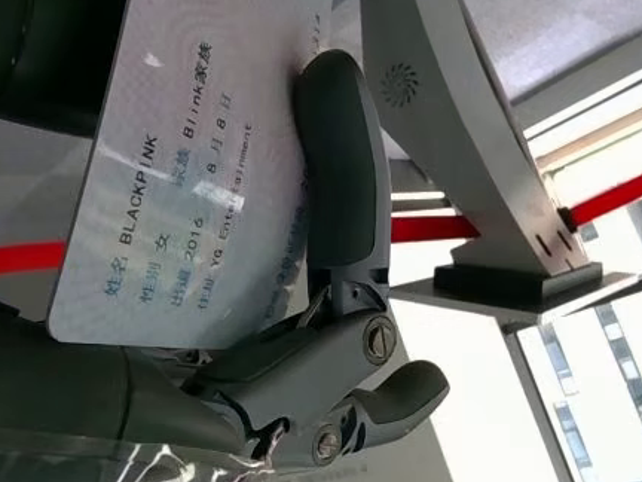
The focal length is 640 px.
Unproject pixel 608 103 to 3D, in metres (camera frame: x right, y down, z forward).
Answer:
(1.567, -0.750, 3.423)

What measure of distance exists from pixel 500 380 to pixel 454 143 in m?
2.690

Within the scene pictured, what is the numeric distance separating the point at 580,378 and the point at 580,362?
3.78 inches

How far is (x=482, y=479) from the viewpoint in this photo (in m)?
3.166

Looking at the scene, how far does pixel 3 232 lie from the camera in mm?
2808

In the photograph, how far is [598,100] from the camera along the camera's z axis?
10.733 ft

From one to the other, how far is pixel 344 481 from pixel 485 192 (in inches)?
100.32

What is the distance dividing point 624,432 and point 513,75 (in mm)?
2100

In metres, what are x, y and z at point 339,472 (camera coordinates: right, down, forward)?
(0.100, 1.206, 3.384)

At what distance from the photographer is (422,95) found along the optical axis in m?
1.271

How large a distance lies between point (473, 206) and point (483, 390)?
2.480 m

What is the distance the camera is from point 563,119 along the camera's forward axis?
337.2 centimetres

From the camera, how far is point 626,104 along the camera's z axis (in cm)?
342.1

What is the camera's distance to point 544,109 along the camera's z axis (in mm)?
3322

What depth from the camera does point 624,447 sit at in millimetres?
3584

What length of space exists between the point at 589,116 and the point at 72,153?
2742 mm

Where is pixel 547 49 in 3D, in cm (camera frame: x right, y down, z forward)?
(102.2, -86.1, 282.9)

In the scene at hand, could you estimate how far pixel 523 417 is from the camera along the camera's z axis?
366.3 cm
